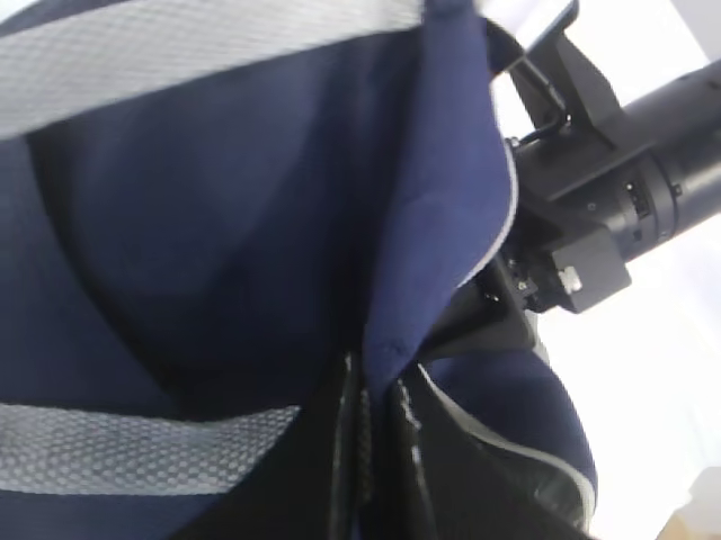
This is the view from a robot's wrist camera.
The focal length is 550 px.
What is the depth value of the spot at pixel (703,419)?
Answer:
It's about 44.7 cm away.
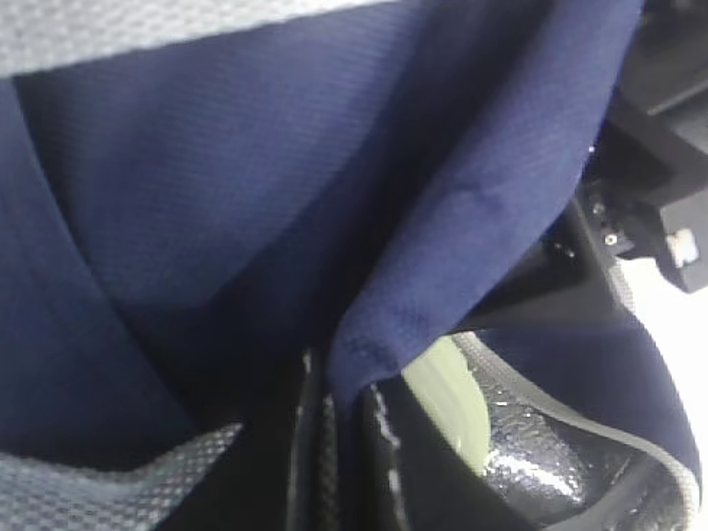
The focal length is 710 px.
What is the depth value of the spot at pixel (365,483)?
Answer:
It's about 8.9 cm away.
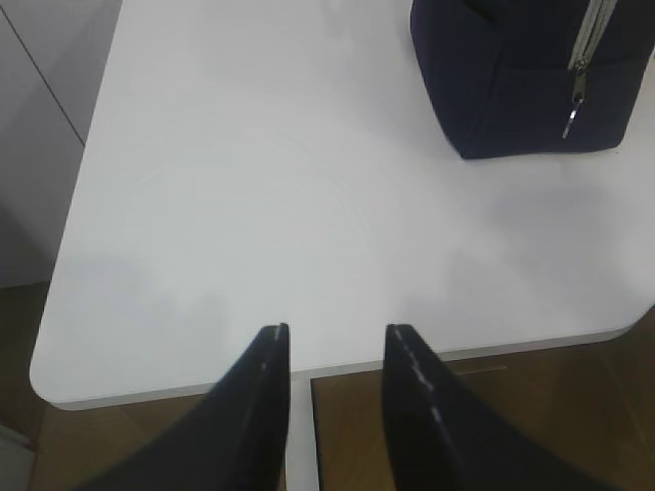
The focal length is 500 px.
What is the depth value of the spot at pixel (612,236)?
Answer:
It's about 38.1 cm away.
